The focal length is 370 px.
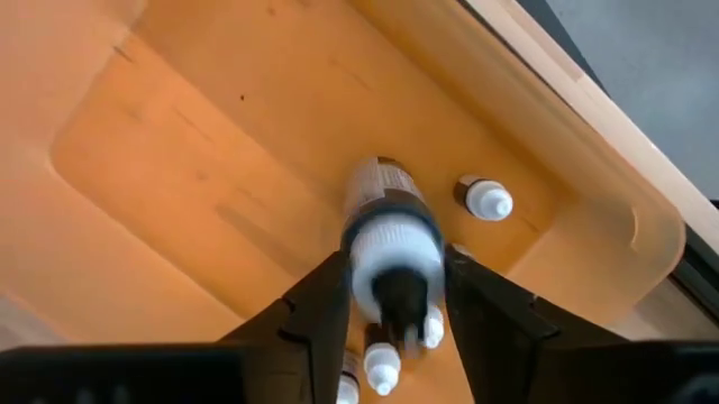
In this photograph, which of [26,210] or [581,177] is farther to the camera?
[26,210]

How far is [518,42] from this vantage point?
0.173m

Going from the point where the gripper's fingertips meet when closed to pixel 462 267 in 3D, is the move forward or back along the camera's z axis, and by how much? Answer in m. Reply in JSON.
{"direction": "back", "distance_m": 0.018}

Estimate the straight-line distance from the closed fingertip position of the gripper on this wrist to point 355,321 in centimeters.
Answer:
11.1

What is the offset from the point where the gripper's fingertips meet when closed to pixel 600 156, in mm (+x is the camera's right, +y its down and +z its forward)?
(81, -36, 31)

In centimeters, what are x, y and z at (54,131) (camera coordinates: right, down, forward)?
(-16.5, -3.7, 19.0)

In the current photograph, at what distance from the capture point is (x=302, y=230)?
20.0cm

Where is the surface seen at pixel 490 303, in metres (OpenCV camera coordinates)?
(0.025, 0.020, 0.073)

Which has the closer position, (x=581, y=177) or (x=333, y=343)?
(x=333, y=343)

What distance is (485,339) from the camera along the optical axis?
2.98 inches

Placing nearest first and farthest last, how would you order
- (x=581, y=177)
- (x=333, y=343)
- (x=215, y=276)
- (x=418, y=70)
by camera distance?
(x=333, y=343) < (x=581, y=177) < (x=418, y=70) < (x=215, y=276)

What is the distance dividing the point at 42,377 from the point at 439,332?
15.0 centimetres

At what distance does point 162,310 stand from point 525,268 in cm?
21.0

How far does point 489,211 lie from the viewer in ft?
0.509

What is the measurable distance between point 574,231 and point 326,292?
0.173m

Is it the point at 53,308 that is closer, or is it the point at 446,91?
the point at 446,91

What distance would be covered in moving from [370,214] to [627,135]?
0.157 metres

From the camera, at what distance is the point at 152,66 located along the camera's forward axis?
0.184 m

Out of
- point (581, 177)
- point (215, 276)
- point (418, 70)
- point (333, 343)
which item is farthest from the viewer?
point (215, 276)

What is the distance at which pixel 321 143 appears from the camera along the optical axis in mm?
191

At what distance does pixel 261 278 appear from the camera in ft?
0.672

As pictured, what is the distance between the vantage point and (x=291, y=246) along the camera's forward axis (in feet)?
0.661

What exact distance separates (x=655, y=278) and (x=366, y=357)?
12.8 centimetres

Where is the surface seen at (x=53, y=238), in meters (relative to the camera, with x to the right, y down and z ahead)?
(-0.175, 0.020, 0.200)

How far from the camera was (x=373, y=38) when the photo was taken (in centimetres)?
18.1

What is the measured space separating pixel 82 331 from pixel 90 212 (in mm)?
74

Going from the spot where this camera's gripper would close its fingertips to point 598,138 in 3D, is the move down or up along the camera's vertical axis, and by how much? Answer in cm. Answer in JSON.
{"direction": "up", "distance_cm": 4.3}
